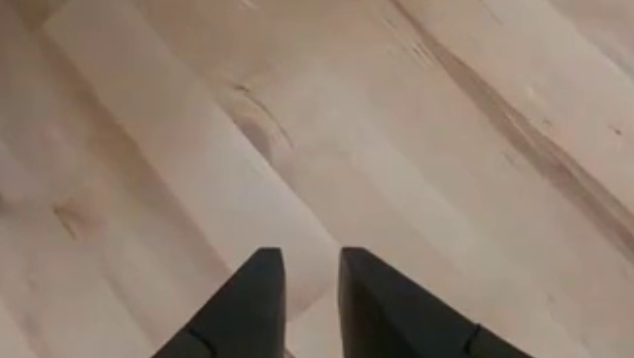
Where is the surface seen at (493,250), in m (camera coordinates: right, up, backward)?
(0.074, -0.030, -0.275)

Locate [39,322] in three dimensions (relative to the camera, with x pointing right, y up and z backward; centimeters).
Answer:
(-13.1, -6.7, -28.6)

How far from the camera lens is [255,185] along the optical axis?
0.940ft

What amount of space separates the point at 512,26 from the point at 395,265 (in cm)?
11.8

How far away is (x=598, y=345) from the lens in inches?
10.50

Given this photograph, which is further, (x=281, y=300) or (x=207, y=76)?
(x=207, y=76)

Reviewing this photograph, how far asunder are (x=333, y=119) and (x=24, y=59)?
160mm

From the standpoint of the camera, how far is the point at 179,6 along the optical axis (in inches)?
11.84

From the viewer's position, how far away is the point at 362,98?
11.32 inches

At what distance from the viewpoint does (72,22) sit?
0.304 m

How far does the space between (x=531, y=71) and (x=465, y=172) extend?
0.053 metres

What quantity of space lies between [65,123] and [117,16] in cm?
5.9

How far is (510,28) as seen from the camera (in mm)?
286

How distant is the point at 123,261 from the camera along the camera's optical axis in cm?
28.7

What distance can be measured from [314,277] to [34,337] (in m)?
0.135

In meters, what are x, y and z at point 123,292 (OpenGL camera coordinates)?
(-0.090, -0.053, -0.285)

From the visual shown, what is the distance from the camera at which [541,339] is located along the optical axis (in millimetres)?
269

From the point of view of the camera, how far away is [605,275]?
270 millimetres

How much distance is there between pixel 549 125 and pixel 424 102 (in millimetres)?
53

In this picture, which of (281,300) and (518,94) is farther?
(518,94)

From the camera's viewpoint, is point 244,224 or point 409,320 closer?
point 409,320
